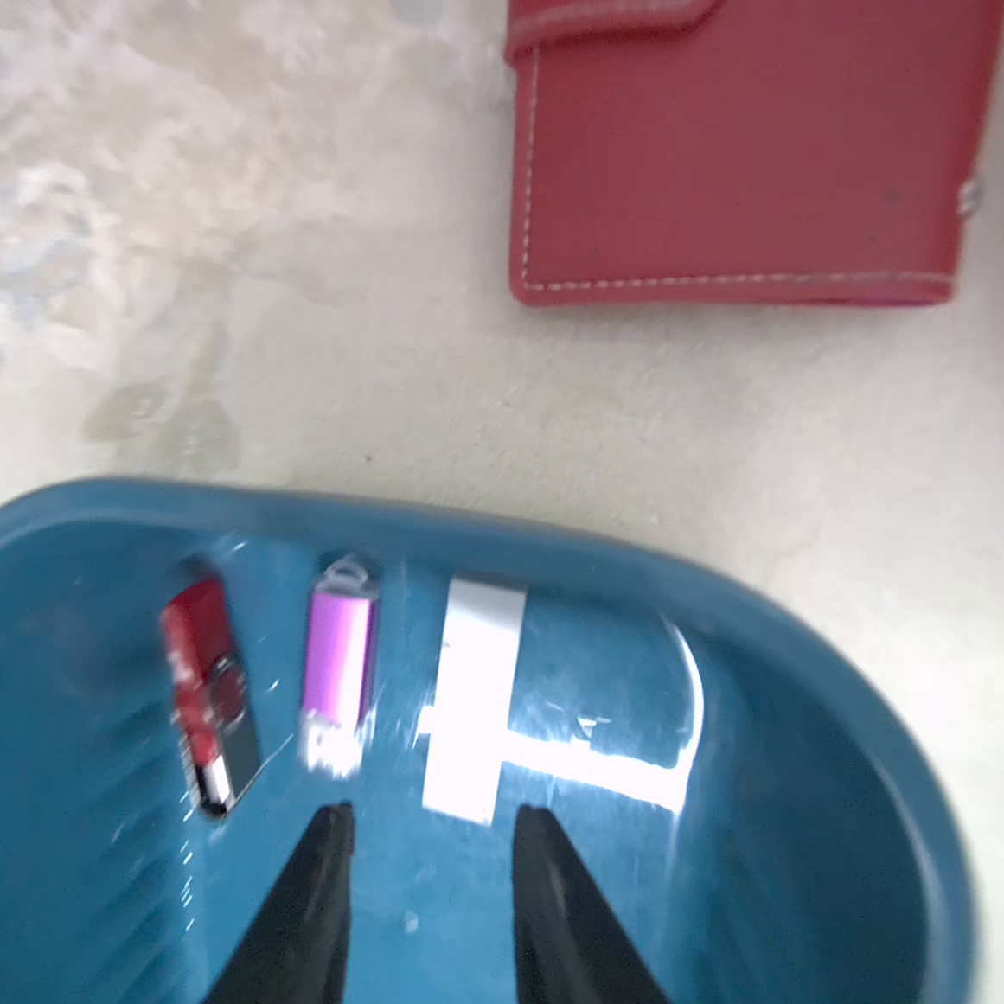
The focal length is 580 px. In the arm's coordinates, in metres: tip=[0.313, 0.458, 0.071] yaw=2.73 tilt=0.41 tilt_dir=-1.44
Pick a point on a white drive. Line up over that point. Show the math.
White drive: pixel (475, 699)
Where the gripper would land: (483, 703)
Gap right in the image ~ -0.003 m
Gap up in the image ~ 0.001 m
Image right, in the arm's axes = (cos(yaw), sin(yaw)) = (cos(2.73), sin(2.73)) = (-0.916, 0.400)
Image up, in the arm's axes = (-sin(yaw), cos(yaw)) = (-0.400, -0.916)
Move = gap right * image right + gap up * image up = -0.003 * (-0.916, 0.400) + 0.001 * (-0.400, -0.916) = (0.002, -0.002) m
New position = tip + move = (0.313, 0.458) + (0.002, -0.002) = (0.315, 0.456) m
Length of the move = sqrt(0.002**2 + (-0.002)**2) = 0.003 m
Already lined up (within 0.02 m)? 0.003 < 0.02, so yes
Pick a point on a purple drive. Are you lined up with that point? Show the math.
Purple drive: pixel (341, 663)
Where the gripper would land: (483, 703)
Gap right in the image ~ -0.035 m
Gap up in the image ~ 0.009 m
Image right, in the arm's axes = (cos(yaw), sin(yaw)) = (cos(2.73), sin(2.73)) = (-0.916, 0.400)
Image up, in the arm's axes = (-sin(yaw), cos(yaw)) = (-0.400, -0.916)
Move = gap right * image right + gap up * image up = -0.035 * (-0.916, 0.400) + 0.009 * (-0.400, -0.916) = (0.028, -0.022) m
New position = tip + move = (0.313, 0.458) + (0.028, -0.022) = (0.341, 0.436) m
Length of the move = sqrt(0.028**2 + (-0.022)**2) = 0.036 m
Lined up (within 0.02 m)? 0.036 >= 0.02, so no
